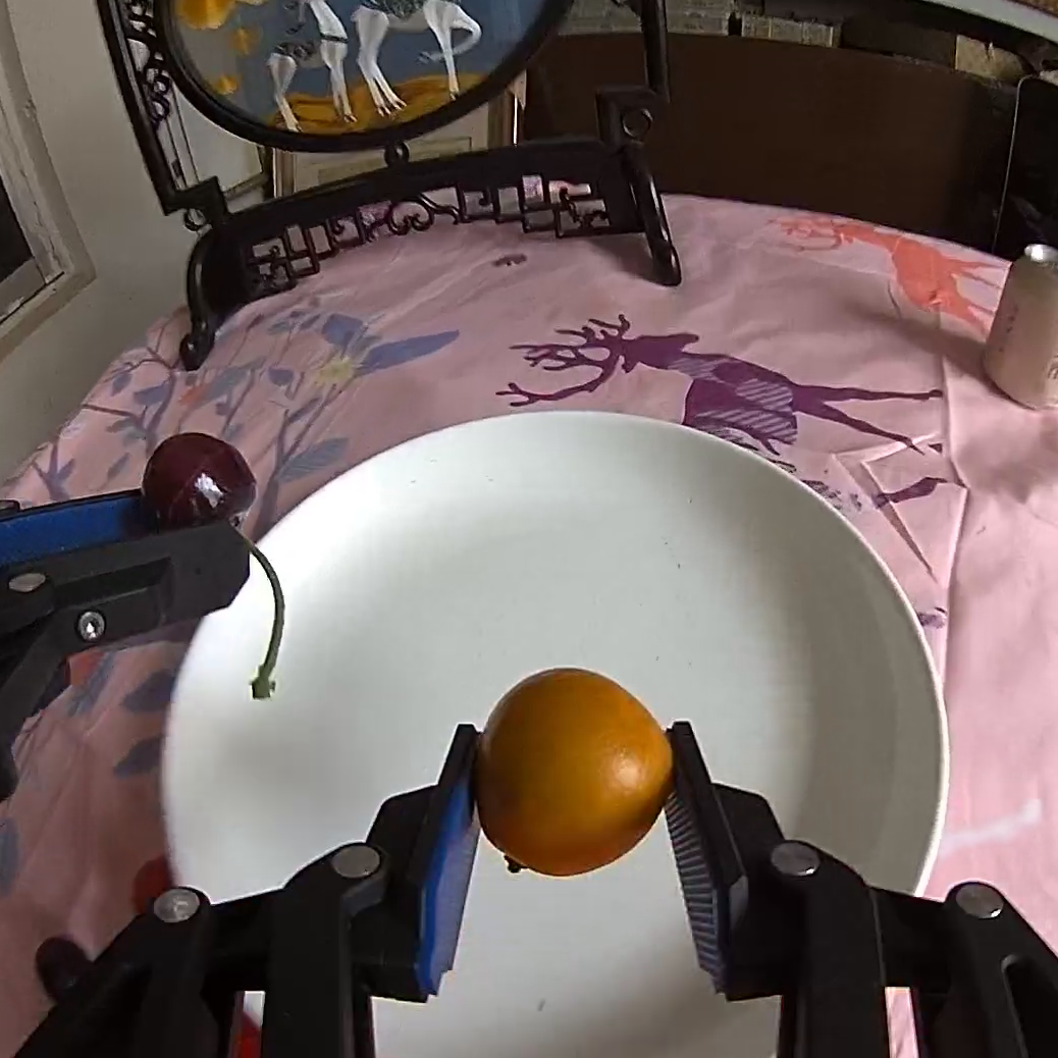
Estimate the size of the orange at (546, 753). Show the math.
Actual size ≈ 3.4 cm
Endpoints: (497, 704), (636, 843)
Size in the image = √((636 - 497)² + (843 - 704)²) = 197 px
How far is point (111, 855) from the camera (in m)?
0.183
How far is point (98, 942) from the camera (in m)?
0.160
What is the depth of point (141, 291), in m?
1.003
